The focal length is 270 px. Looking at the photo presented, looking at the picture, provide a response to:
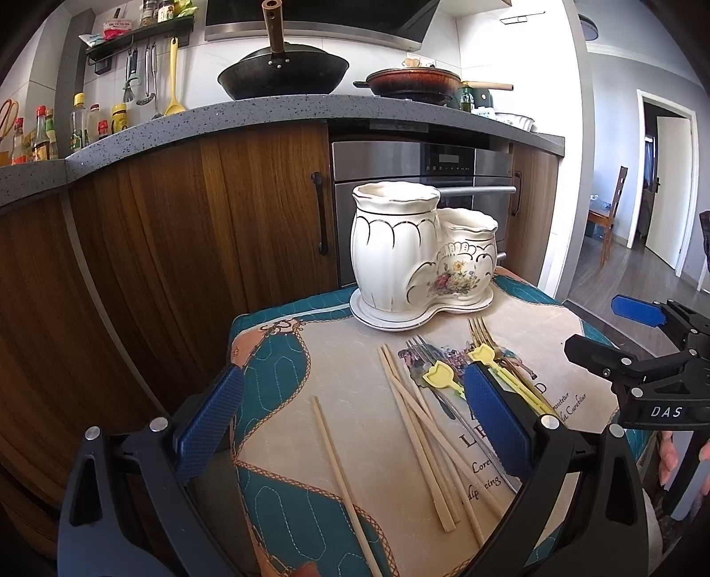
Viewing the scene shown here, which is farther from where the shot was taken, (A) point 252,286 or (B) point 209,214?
(A) point 252,286

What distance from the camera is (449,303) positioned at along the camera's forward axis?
0.31 meters

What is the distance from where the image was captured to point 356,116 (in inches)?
15.31

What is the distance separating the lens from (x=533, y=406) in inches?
7.24

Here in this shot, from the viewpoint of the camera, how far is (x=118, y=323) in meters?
0.36

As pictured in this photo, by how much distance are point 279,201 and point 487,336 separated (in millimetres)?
369

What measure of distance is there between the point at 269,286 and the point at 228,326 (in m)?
0.11

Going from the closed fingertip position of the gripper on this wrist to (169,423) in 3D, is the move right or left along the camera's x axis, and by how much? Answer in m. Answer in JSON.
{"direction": "left", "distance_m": 0.056}

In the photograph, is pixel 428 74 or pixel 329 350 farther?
pixel 428 74

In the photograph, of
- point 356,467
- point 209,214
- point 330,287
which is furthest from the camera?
point 330,287

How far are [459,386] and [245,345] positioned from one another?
0.23 metres

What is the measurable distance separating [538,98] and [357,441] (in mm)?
1363

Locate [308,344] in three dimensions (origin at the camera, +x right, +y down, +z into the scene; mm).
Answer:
(-45, 56, 284)

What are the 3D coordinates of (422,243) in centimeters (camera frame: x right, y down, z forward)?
(6.4, -4.3, 23.7)

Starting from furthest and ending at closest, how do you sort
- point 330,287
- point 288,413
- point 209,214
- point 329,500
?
point 330,287
point 209,214
point 288,413
point 329,500

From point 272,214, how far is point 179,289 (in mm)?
207

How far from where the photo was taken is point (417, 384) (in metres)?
0.23

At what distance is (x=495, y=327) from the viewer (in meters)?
0.29

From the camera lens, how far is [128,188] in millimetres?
289

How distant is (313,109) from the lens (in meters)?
0.35

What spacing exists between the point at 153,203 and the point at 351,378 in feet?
1.25

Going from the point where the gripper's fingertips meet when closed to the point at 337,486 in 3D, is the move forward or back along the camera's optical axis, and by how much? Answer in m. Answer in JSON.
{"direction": "forward", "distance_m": 0.024}

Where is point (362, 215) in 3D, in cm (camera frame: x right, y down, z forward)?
(1.0, -7.0, 24.6)

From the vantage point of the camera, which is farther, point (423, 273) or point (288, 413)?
point (423, 273)

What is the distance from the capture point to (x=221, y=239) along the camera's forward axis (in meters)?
0.41

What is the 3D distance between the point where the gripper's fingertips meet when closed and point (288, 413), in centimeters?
11.8

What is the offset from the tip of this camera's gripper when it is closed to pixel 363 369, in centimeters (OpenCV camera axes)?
(1.2, 4.0, 12.4)
